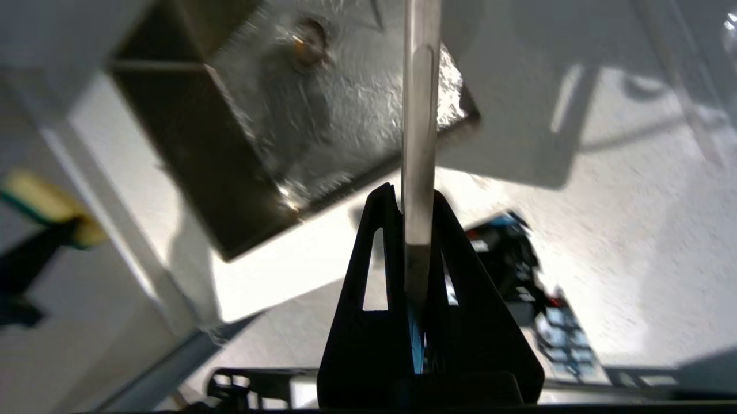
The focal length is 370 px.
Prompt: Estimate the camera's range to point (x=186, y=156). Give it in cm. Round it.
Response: 67 cm

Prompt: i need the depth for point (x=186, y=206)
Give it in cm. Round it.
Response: 65 cm

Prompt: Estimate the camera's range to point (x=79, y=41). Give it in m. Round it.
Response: 0.66 m

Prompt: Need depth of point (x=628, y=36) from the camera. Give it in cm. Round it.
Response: 35 cm

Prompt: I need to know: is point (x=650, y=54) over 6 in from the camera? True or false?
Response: true

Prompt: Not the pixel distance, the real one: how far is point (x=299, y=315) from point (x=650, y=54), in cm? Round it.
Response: 189 cm

